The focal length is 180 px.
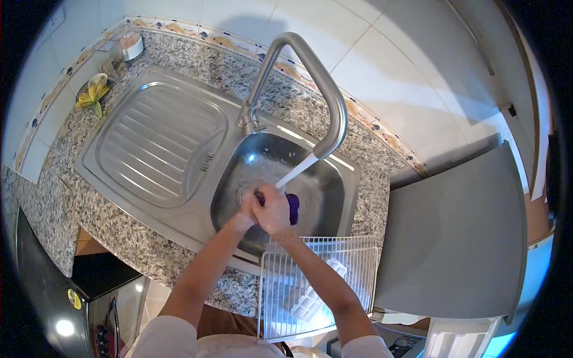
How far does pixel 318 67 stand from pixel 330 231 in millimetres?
511

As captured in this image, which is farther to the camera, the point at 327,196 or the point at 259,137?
the point at 327,196

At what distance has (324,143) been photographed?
0.23m

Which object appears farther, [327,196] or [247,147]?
[327,196]

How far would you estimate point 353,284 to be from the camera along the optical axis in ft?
1.51

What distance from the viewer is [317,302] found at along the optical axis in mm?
391

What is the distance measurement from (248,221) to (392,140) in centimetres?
52.2

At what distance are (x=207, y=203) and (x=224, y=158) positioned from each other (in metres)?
0.13

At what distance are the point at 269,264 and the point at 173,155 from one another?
365 mm

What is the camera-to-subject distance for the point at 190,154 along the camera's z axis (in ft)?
1.43

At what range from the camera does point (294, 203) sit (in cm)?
53.5

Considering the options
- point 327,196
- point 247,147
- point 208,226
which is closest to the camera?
point 208,226

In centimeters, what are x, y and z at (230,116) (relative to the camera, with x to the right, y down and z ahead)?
(-14.7, -17.3, 49.8)

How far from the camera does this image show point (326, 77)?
0.657 feet

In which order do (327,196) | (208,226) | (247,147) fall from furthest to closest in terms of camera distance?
(327,196), (247,147), (208,226)

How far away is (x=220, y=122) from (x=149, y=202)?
0.29 meters

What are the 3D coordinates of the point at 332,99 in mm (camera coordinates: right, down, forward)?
(61, -93, 201)

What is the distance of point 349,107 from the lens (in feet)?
1.61

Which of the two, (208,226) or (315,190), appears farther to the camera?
(315,190)

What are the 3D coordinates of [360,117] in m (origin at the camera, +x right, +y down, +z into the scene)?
(0.244, -0.180, 0.508)

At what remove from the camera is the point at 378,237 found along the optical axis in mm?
564

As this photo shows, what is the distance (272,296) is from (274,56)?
52.1 cm

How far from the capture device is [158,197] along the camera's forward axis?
364 millimetres
